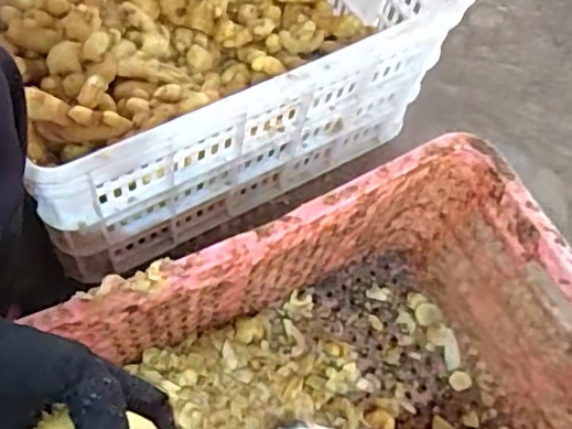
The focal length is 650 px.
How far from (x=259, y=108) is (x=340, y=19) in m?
0.305

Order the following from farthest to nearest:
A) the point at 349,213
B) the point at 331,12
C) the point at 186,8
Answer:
the point at 331,12, the point at 186,8, the point at 349,213

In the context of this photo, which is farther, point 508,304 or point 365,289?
point 365,289

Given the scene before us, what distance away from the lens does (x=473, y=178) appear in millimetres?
643

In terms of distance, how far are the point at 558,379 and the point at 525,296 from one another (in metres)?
0.088

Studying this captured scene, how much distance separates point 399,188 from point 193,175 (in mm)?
218

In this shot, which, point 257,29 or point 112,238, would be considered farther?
point 257,29

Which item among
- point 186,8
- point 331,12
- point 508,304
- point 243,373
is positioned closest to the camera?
point 508,304

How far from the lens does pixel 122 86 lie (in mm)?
743

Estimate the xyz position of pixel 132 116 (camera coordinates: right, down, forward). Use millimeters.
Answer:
(-172, -110, 703)

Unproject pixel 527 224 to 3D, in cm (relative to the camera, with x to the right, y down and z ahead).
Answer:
(20.9, 0.7, 60.2)

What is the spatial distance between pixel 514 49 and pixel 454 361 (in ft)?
1.658

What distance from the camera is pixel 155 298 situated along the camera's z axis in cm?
54.1

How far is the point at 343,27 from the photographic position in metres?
0.880

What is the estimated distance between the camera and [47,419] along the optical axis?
356 millimetres

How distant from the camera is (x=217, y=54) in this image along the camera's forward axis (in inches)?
33.26

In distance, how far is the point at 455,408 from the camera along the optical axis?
77.9cm

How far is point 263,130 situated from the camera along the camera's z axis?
71.0 centimetres

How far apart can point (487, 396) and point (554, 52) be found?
0.552 meters

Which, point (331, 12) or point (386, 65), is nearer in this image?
point (386, 65)

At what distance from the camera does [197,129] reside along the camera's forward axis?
0.608 metres

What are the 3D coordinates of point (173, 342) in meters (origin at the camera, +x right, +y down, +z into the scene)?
(-0.126, 0.142, 0.726)

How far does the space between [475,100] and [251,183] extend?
0.389m
